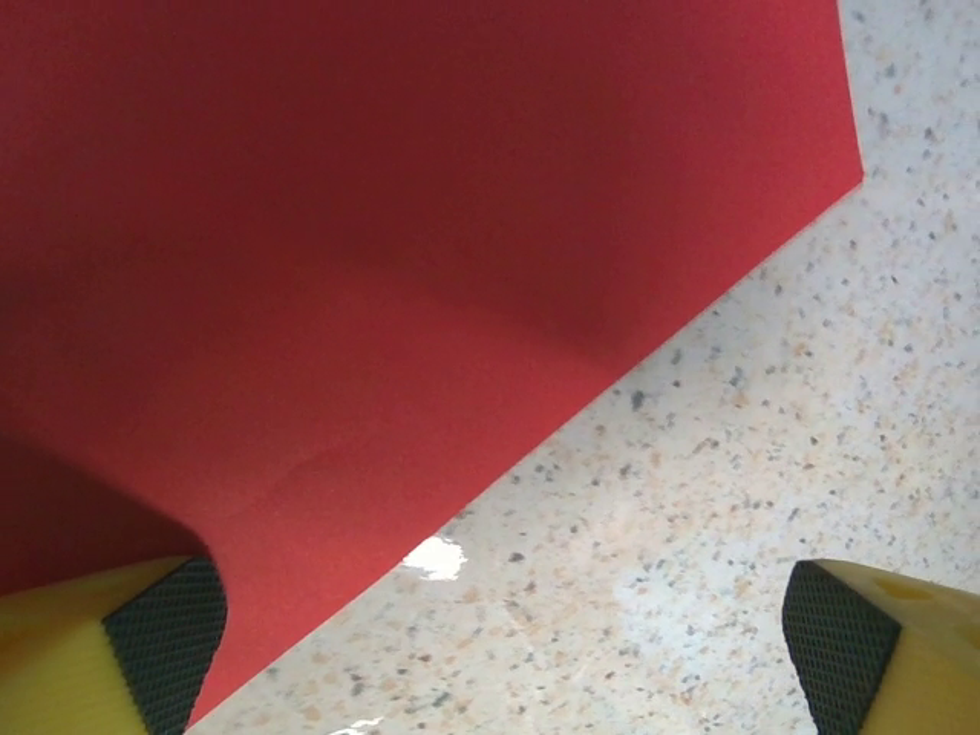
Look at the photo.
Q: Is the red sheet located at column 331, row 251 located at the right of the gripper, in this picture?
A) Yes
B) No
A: B
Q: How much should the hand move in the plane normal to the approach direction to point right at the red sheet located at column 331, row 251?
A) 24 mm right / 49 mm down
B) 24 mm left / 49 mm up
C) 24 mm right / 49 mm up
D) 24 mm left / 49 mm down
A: B
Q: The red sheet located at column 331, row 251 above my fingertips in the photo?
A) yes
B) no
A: A
